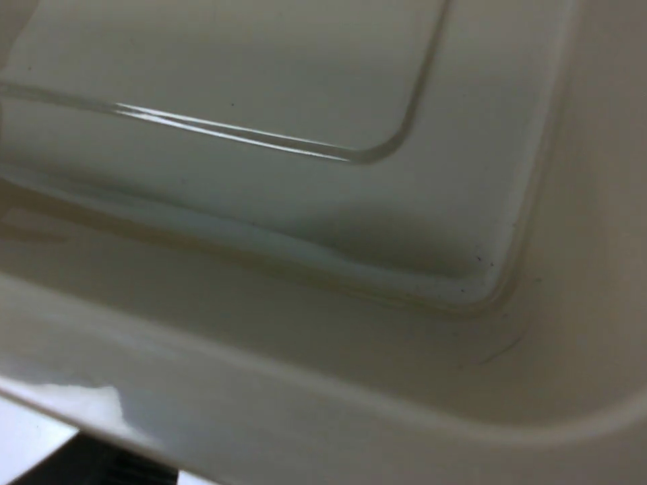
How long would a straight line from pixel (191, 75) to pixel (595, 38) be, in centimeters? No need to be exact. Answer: 11 cm.
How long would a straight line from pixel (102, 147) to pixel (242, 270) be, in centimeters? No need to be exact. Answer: 6 cm.
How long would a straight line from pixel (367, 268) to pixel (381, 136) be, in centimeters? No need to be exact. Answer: 4 cm.
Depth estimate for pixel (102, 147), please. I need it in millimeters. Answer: 179 mm.
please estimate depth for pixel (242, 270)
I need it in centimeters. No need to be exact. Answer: 16 cm.
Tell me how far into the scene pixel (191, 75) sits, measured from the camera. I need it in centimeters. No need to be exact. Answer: 18 cm.
